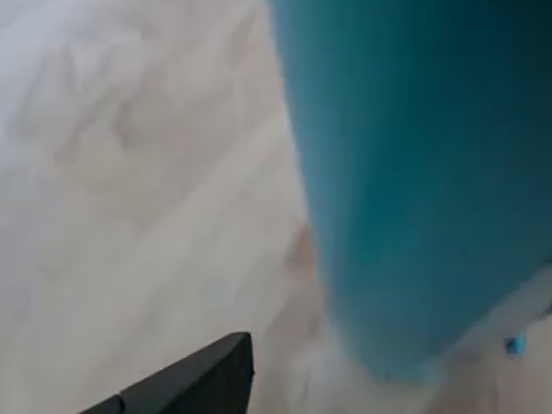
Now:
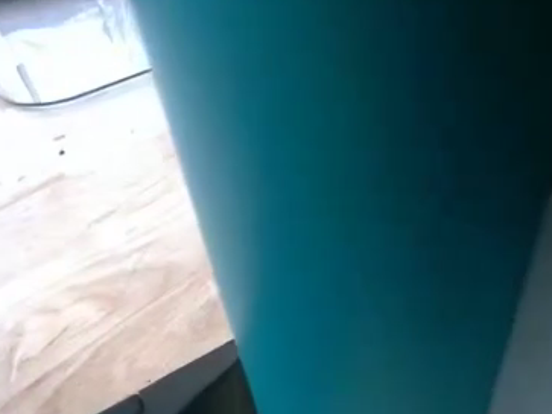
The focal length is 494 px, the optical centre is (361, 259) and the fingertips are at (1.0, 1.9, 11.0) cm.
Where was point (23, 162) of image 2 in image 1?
out of view
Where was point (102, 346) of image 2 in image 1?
[151, 67]
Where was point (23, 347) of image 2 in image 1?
[78, 65]
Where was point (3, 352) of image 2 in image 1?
[62, 69]
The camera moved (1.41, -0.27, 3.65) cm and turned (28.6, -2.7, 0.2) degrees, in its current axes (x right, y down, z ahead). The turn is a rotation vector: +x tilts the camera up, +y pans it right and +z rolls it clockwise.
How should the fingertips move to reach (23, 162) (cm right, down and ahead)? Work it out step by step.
Match in image 1: out of view, so can't triangulate
Depth by eye ≈ 23.0 cm
Right of the camera ≈ -15.9 cm
Down from the camera ≈ -4.6 cm
From the fingertips = (right, down, depth) - fingertips = (-15.9, -4.6, 23.0) - (1.0, 1.9, 11.0) = (-16.9, -6.5, 12.0) cm
Between the fingers? no
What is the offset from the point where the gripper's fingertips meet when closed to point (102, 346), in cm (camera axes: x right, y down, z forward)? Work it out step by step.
Match in image 1: (151, 67)
Lens distortion: small
Without the rotation = (151, 67) rotated by (-28.6, 2.7, -0.2) degrees = (190, 325)
Parallax in x = 190 - 102 = 88 px
Pixels from centre = 190 - 361 = -171 px
Depth = (focal length * move right - pixels from centre * move ahead) / parallax = (494 * 1.41 - (-171) * 3.65) / 88 = (696.54 - (-624.15)) / 88 = 1320.69 / 88 = 15.0 cm
Right of the camera = (x - centre x) * depth / focal length = (102 - 361) * 15.0 / 494 = -7.9 cm
Down from the camera = (y - centre y) * depth / focal length = (346 - 259) * 15.0 / 494 = 2.6 cm
From the fingertips = (right, down, depth) - fingertips = (-7.9, 2.6, 15.0) - (1.0, 1.9, 11.0) = (-8.9, 0.7, 4.0) cm
Between the fingers? no
